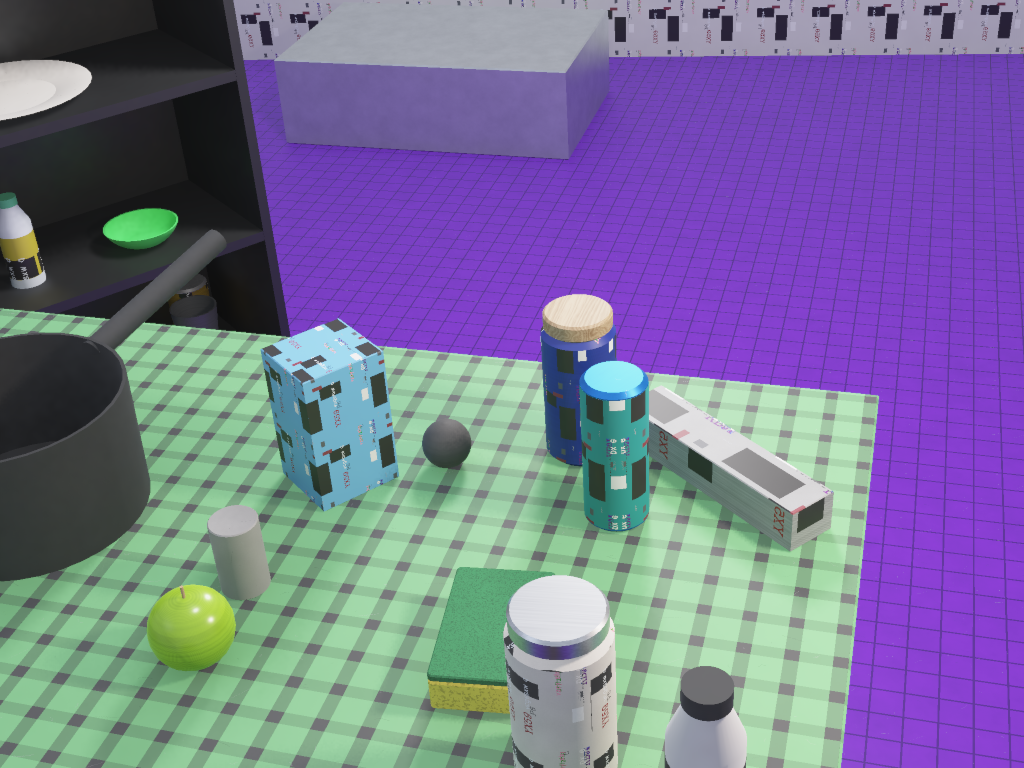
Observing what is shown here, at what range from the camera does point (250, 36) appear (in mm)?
4620

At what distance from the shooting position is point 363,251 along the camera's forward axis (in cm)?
339.5

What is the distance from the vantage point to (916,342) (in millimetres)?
2885

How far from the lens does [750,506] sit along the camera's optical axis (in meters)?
1.083

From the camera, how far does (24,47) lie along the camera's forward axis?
2156mm

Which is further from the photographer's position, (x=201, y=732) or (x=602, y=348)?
(x=602, y=348)

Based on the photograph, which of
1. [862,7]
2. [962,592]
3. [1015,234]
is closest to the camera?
[962,592]

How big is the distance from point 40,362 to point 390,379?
0.319 metres

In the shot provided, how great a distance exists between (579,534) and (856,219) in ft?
8.145

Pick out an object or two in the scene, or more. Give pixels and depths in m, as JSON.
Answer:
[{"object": "sponge", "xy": [475, 641], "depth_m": 0.952}, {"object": "jar", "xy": [565, 358], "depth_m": 1.109}]

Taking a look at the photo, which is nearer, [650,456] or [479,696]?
[479,696]

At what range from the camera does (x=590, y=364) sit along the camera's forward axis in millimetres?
1111

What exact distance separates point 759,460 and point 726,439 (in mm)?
39

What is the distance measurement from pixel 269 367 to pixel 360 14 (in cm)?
327.0

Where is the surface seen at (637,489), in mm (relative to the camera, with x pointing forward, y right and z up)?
(1074, 99, -83)

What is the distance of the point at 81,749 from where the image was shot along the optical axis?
0.932m

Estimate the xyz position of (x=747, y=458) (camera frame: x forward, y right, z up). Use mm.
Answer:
(1105, 191, -60)

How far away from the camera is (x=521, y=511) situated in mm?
1125
